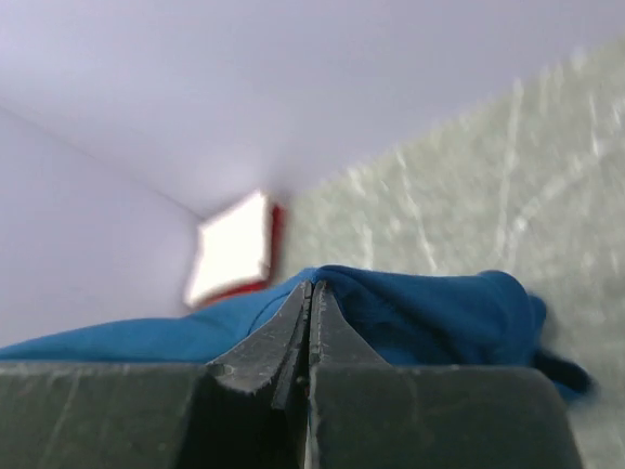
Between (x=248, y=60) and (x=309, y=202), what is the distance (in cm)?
34.7

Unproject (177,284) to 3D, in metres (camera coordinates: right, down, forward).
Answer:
(-0.331, 0.122, 1.055)

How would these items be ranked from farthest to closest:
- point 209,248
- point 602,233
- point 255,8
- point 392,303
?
point 209,248, point 255,8, point 602,233, point 392,303

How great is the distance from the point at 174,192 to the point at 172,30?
0.463 meters

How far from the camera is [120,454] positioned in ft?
0.099

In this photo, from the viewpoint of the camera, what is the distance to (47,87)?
831 mm

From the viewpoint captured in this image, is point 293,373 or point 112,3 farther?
point 112,3

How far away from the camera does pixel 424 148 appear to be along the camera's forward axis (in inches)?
30.98

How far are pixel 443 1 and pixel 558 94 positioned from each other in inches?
8.78

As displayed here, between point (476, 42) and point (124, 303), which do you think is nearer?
point (476, 42)

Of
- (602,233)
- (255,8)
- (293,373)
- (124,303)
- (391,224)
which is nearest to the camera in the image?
(293,373)

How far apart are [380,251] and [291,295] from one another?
0.630m

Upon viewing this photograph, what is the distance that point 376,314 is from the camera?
0.174 m

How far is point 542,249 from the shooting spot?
1.778ft

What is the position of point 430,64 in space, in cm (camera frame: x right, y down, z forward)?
(19.5, -28.0, 69.5)

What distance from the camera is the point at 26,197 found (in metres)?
0.877

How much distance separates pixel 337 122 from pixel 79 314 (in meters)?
0.647

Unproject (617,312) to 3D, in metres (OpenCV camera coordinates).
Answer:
(0.335, 0.086, 0.449)

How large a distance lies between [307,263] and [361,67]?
0.390 metres

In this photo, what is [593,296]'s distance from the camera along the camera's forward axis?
0.474 metres

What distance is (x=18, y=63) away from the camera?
0.792 meters

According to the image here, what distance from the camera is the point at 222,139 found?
90.0 centimetres

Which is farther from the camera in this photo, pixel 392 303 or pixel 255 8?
pixel 255 8
